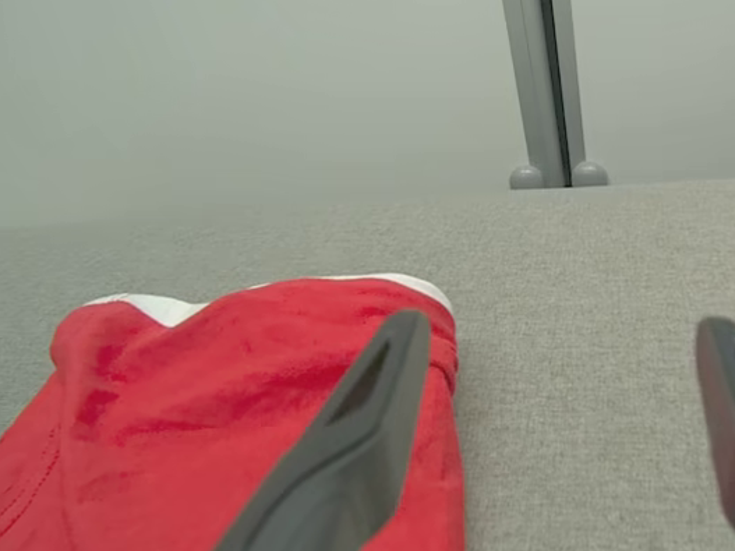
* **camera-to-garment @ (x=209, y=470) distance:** 10 inches
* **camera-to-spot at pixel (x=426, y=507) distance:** 9 inches
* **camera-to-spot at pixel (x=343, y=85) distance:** 30 inches
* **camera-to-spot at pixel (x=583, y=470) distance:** 9 inches
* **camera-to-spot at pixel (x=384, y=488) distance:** 3 inches
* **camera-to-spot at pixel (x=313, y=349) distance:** 10 inches
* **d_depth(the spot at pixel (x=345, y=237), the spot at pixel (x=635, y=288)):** 5 inches
